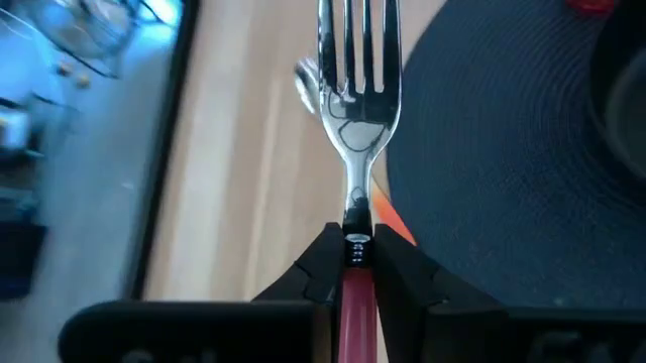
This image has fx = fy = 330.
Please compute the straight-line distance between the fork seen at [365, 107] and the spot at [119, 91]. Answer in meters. 2.553 m
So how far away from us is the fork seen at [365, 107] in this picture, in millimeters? 106 mm
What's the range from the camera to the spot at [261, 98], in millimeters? 363 mm
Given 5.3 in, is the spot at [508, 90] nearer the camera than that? nope
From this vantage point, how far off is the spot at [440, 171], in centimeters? 25.2 cm
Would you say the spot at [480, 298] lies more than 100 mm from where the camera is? nope
